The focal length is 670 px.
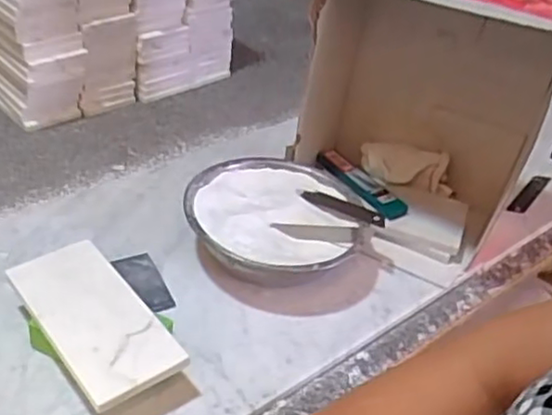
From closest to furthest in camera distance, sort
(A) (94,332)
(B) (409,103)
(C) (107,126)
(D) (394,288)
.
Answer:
(A) (94,332) → (D) (394,288) → (B) (409,103) → (C) (107,126)

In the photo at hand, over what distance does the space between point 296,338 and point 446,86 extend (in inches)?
12.02

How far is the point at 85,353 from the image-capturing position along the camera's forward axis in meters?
0.46

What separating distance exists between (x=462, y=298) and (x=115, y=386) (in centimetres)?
35.1

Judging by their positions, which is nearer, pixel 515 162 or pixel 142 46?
pixel 515 162

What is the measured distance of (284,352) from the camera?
1.793 ft

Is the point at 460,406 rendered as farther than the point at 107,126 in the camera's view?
No

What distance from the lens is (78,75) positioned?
78.2 centimetres

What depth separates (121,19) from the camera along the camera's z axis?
2.615 feet

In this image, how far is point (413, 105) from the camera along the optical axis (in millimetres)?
711

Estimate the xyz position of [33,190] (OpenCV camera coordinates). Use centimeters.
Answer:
(-25.3, -1.8, 67.8)

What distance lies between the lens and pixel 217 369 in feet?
1.70

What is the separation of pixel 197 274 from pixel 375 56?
27.9 centimetres

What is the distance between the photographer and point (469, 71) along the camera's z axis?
68.5 centimetres

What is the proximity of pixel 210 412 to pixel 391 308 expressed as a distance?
203mm

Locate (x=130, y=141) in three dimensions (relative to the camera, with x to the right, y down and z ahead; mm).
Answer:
(-171, -77, 774)

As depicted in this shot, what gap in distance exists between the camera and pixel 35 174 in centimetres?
70.2

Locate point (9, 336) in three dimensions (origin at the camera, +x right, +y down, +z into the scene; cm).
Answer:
(-20.9, 10.1, 50.6)

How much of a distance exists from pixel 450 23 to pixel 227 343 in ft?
1.22

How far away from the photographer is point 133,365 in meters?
0.46

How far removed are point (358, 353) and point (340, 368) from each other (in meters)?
0.03

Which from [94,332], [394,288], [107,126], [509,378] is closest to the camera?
[509,378]

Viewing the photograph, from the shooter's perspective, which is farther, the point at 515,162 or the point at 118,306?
the point at 515,162
